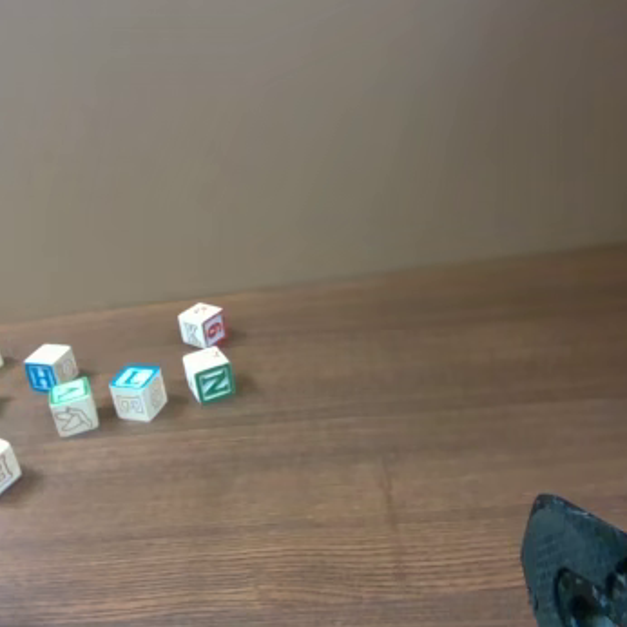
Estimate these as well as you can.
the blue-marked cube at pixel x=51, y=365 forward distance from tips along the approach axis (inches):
13.9
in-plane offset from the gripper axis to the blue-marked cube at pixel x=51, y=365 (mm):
161 left, 178 down
